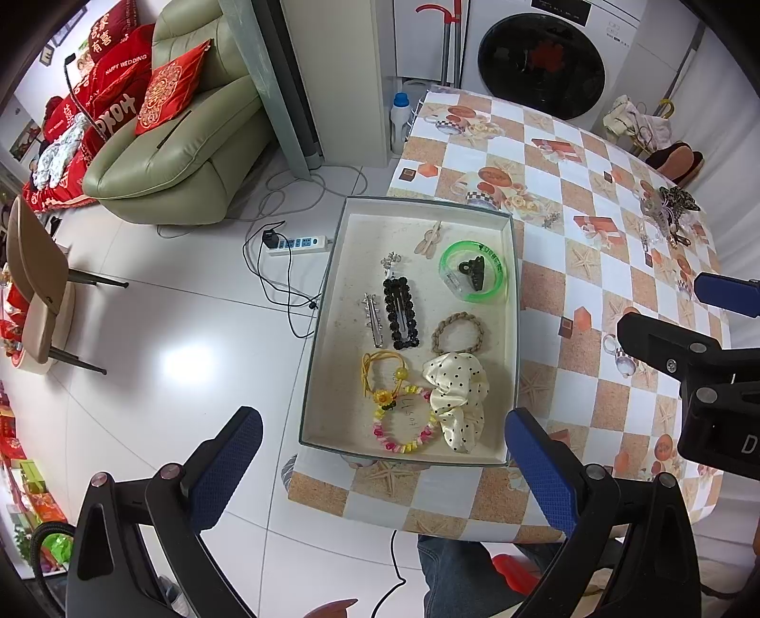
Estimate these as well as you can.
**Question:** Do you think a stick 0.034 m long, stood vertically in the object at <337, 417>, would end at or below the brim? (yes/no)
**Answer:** no

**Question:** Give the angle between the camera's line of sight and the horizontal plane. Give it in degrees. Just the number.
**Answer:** 71

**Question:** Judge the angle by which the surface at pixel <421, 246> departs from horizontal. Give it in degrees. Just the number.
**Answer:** 3

